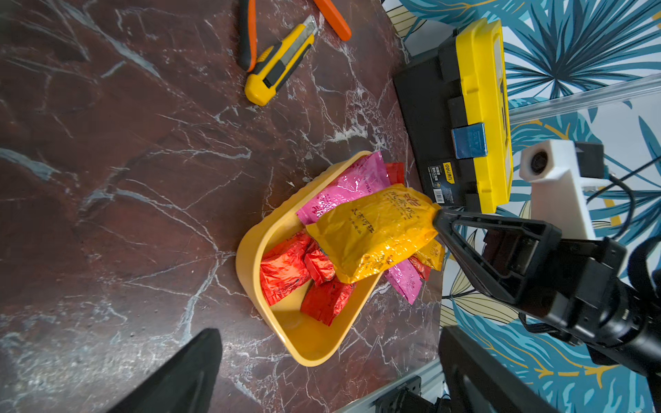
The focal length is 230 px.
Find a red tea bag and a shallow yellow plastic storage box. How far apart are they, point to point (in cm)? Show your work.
Red tea bag: at (327, 297), depth ≈ 29.4 cm
Shallow yellow plastic storage box: at (311, 340), depth ≈ 27.1 cm
Gap in the image plane ≈ 4.3 cm
Depth gap = 29.4 − 27.1 = 2.3 cm
Total distance = √(gap in the image plane² + depth gap²) = √(4.3² + 2.3²) = 4.9 cm
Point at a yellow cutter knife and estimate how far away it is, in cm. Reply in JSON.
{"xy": [279, 61], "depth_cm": 26.8}
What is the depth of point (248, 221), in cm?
26.0
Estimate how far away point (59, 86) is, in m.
0.160
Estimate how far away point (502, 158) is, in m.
0.469
